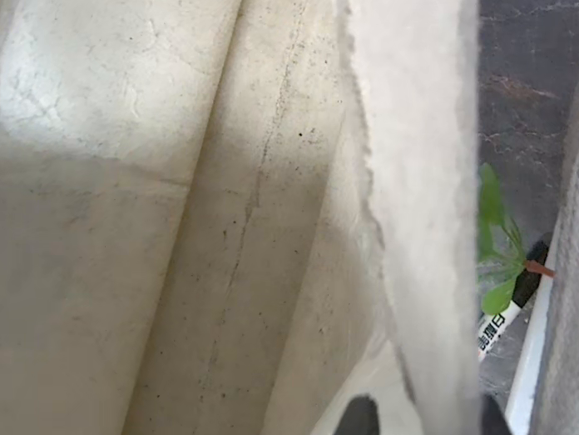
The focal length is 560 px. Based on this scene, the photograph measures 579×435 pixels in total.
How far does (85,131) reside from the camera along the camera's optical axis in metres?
0.29

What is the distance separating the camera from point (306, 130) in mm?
325

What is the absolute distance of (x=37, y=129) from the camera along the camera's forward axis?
0.28 metres

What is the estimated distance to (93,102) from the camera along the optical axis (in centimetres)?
29.0

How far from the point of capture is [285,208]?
13.01 inches

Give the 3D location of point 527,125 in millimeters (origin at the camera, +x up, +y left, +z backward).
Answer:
(48, -137, -299)

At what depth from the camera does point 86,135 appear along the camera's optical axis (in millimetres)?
295

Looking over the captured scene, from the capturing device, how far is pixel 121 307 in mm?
333

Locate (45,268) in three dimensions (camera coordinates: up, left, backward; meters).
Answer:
(-0.018, 0.109, -0.304)

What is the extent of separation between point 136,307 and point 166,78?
116mm

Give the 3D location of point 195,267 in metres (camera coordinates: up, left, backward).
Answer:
(-0.023, 0.048, -0.346)

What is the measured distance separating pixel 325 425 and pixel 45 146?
0.17 metres

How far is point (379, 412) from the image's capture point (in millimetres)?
101

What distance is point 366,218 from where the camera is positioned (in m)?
0.08
